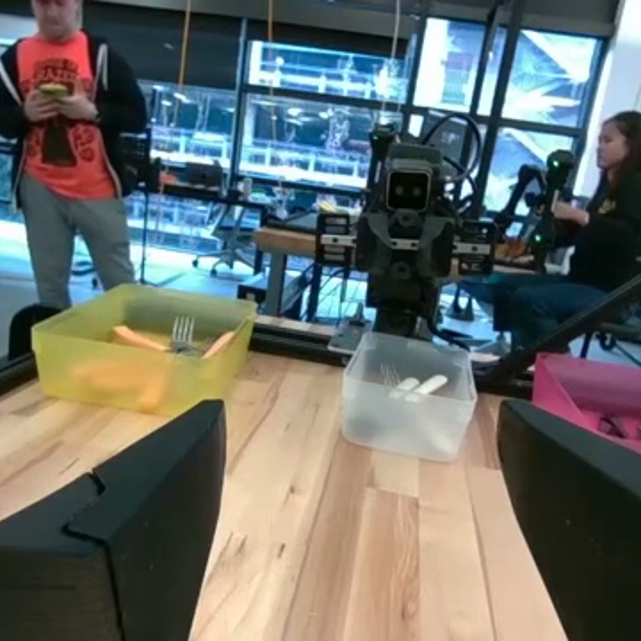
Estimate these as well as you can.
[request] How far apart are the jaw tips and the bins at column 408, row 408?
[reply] 43.9 centimeters.
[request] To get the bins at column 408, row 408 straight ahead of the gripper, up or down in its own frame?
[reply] Down.
